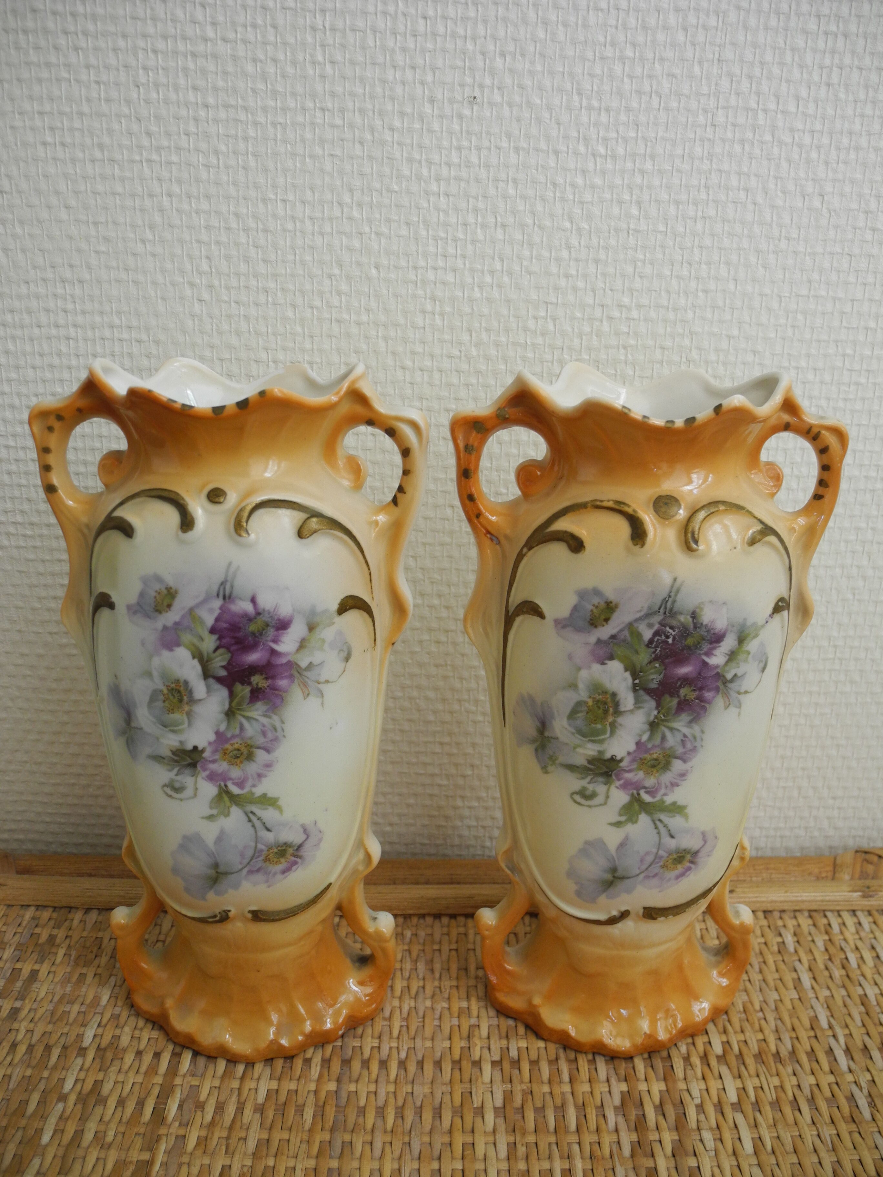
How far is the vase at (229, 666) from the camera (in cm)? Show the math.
Edge pixels: (286, 366), (251, 1062)
Real size ≈ 24.2 cm
Size in pixels = √((286 - 251)² + (1062 - 366)²) = 697 px
Focal length ≈ 950 px
Depth = focal length · real size / size in pixels = 950 · 24.2 / 697 = 33.0 cm
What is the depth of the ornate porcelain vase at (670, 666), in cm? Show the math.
Edge pixels: (666, 375), (635, 1053)
Real size ≈ 23.8 cm
Size in pixels = √((666 - 635)² + (1053 - 375)²) = 679 px
Depth = focal length · real size / size in pixels = 950 · 23.8 / 679 = 33.3 cm
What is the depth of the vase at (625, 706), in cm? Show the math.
Edge pixels: (664, 376), (664, 1048)
Real size ≈ 23.6 cm
Size in pixels = 1048 - 376 = 672 px
Depth = focal length · real size / size in pixels = 950 · 23.6 / 672 = 33.4 cm
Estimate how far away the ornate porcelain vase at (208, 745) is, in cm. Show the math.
Edge pixels: (225, 379), (225, 1058)
Real size ≈ 23.6 cm
Size in pixels = 1058 - 379 = 679 px
Depth = focal length · real size / size in pixels = 950 · 23.6 / 679 = 33.0 cm
